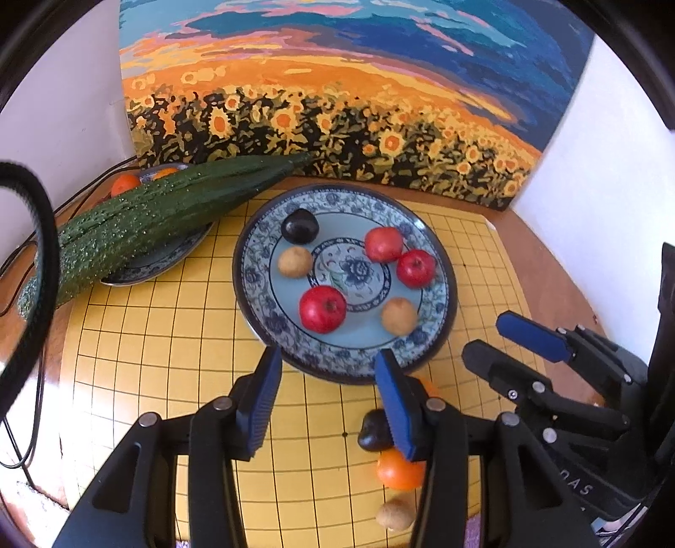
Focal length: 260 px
**What's the minimum gripper opening that fits around the red fruit near (322, 309)?
A) 2.9 cm
B) 1.2 cm
C) 1.8 cm**
A)

**The red apple near (383, 240) width?
A) 2.9 cm
B) 8.9 cm
C) 5.1 cm**
A)

**Quick one: depth of the red apple near (383, 240)?
A) 18.9 cm
B) 30.6 cm**
A)

**What's the distance between the plate near (345, 210) and the red fruit near (322, 309)?
A) 24.5 cm
B) 11.5 cm**
B)

**From this vantage point, how far off is the red fruit near (322, 309)?
A) 71.0 cm
B) 33.1 cm
C) 15.4 cm
D) 7.2 cm**
C)

**how far away is the plate near (345, 210) from the camera in this shot
A) 22.9 cm
B) 12.6 cm**
A)

